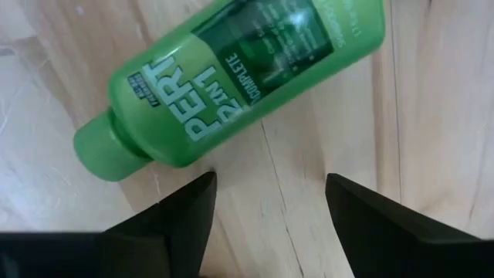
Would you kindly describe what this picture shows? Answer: A green plastic bottle with a printed label lies on its side on a light wooden surface, with two dark gripper fingers reaching in from the bottom edge.
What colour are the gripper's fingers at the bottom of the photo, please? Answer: Black.
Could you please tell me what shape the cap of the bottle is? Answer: The cap is a short cylinder with a flat end.
How far must I translate sideways so my jaws align with the small bright green plastic bottle at <232, 80> in inches? Answer: Left 0.6 inches.
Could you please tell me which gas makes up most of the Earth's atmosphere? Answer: Nitrogen.
